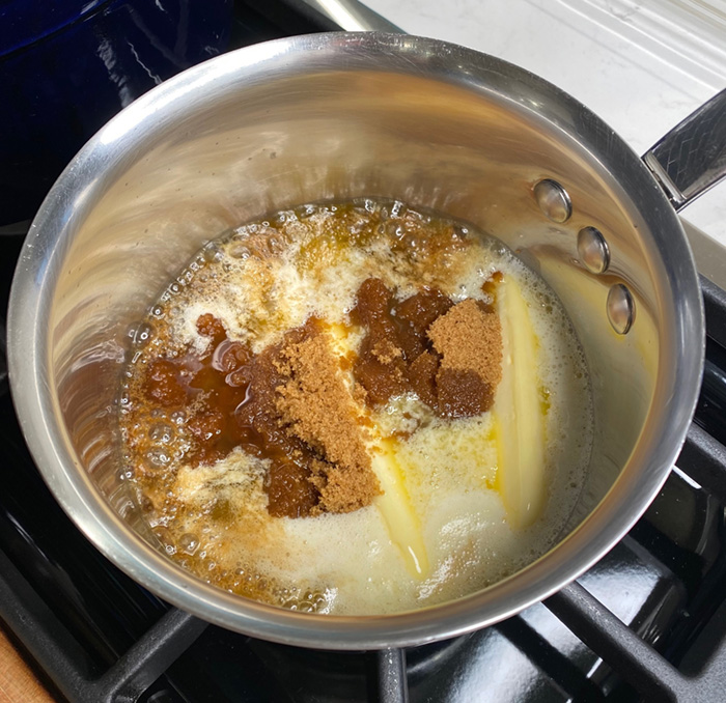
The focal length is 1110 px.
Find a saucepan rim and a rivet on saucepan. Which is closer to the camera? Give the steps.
Saucepan rim: pixel (277, 618), depth ≈ 25.6 cm
Rivet on saucepan: pixel (620, 308), depth ≈ 31.7 cm
Depths: 25.6 < 31.7
Answer: saucepan rim
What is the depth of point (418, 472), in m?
0.330
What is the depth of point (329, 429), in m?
0.323
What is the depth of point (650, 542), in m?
0.323
